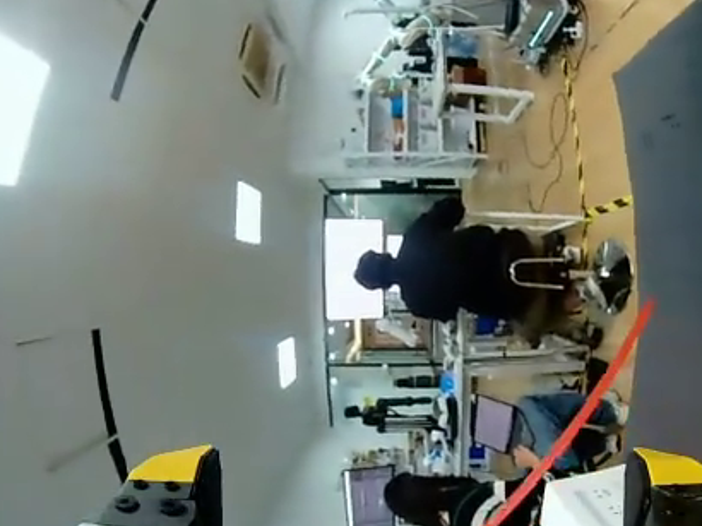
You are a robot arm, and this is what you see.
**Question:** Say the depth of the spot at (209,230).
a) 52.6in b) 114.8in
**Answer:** b)

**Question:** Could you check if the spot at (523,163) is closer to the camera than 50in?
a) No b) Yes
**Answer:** a)

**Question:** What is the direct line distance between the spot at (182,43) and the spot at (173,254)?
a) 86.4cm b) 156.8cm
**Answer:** b)

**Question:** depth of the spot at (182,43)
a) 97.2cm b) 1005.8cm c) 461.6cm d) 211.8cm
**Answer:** d)

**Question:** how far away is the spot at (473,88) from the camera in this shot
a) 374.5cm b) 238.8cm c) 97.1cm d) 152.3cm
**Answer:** b)

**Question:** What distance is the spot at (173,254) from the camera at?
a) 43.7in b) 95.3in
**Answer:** b)

